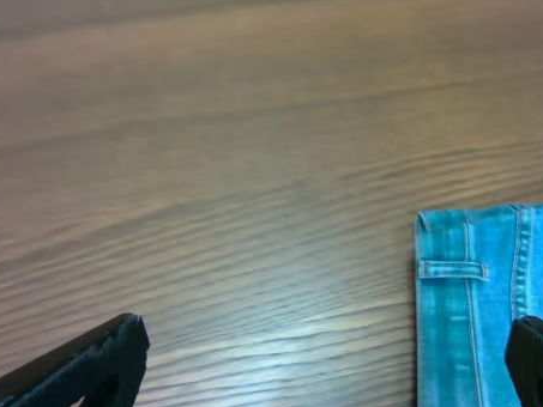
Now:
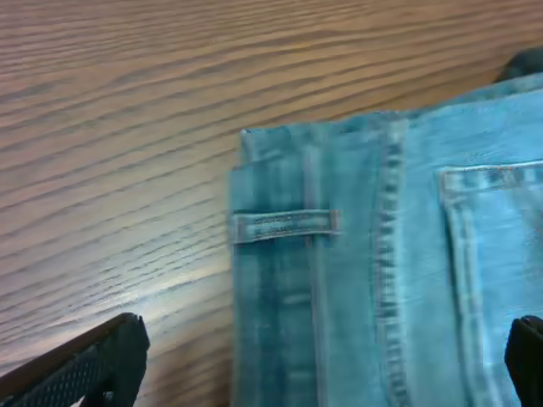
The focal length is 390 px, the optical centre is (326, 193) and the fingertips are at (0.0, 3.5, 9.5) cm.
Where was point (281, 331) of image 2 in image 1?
[449, 338]
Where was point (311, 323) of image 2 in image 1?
[469, 336]
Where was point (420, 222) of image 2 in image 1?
out of view
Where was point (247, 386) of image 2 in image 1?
[428, 369]
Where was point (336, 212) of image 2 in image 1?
[485, 266]
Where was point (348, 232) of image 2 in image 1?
[493, 280]
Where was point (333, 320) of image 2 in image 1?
[484, 336]
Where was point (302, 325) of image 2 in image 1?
[463, 336]
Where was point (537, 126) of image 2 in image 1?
out of view
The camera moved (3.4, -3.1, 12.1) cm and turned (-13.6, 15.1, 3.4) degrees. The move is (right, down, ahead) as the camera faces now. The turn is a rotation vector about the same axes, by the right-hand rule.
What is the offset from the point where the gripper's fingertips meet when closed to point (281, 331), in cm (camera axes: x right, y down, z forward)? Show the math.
In image 1: (449, 338)
Lens distortion: small
Without the rotation = (449, 338) rotated by (13.6, -15.1, -3.4) degrees = (343, 231)
Disparity in y = 231 - 331 = -100 px
Pixels from centre = 231 - 193 = 38 px
Depth = (focal length * move down - pixels from centre * move ahead) / disparity = (390 * (-3.1) - 38 * 12.1) / (-100) = (-1209 - 459.8) / (-100) = -1668.8 / (-100) = 16.7 cm
Right of the camera = (x - centre x) * depth / focal length = (281 - 326) * 16.7 / 390 = -1.9 cm
Down from the camera = (y - centre y) * depth / focal length = (331 - 193) * 16.7 / 390 = 5.9 cm
Offset = (right, down, depth) - fingertips = (-1.9, 5.9, 16.7) - (0.0, 3.5, 9.5) = (-1.9, 2.4, 7.2) cm
Between the fingers? no
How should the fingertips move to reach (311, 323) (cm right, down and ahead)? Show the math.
In image 1: (469, 336)
Lens distortion: small
Without the rotation = (469, 336) rotated by (13.6, -15.1, -3.4) degrees = (360, 227)
Disparity in y = 227 - 323 = -96 px
Pixels from centre = 227 - 193 = 34 px
Depth = (focal length * move down - pixels from centre * move ahead) / disparity = (390 * (-3.1) - 34 * 12.1) / (-96) = (-1209 - 411.4) / (-96) = -1620.4 / (-96) = 16.9 cm
Right of the camera = (x - centre x) * depth / focal length = (311 - 326) * 16.9 / 390 = -0.6 cm
Down from the camera = (y - centre y) * depth / focal length = (323 - 193) * 16.9 / 390 = 5.6 cm
Offset = (right, down, depth) - fingertips = (-0.6, 5.6, 16.9) - (0.0, 3.5, 9.5) = (-0.6, 2.1, 7.4) cm
Between the fingers? no
